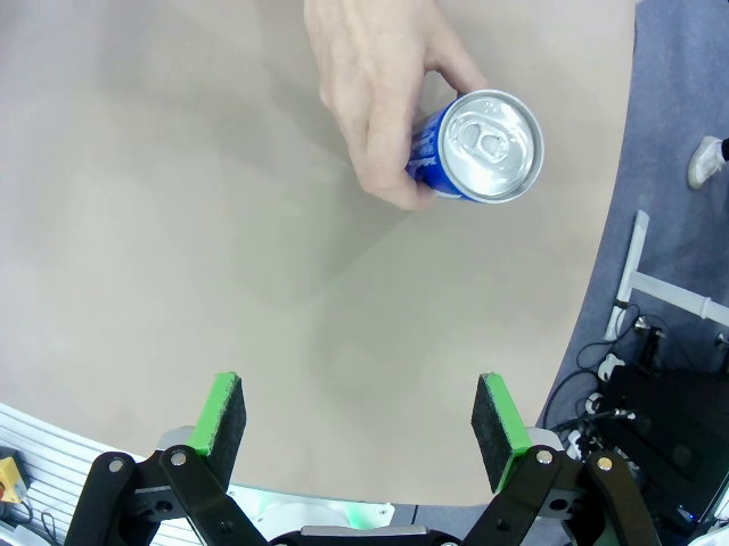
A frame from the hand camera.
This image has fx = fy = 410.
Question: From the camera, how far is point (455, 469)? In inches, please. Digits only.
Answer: 14.6

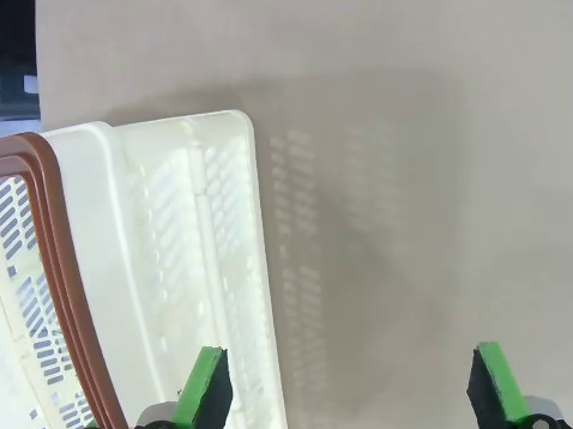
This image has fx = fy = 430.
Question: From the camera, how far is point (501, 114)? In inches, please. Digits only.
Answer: 10.6

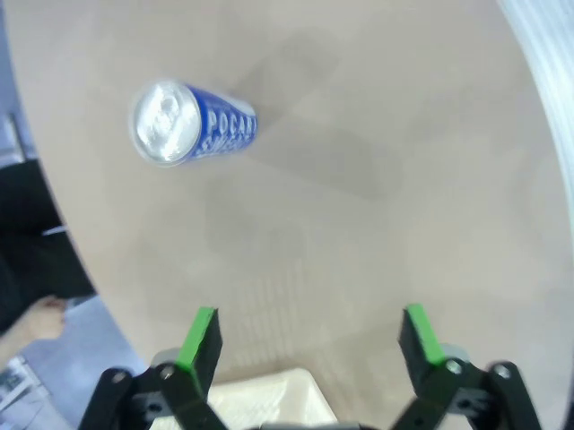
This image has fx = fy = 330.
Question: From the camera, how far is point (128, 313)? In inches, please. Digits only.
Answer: 15.7

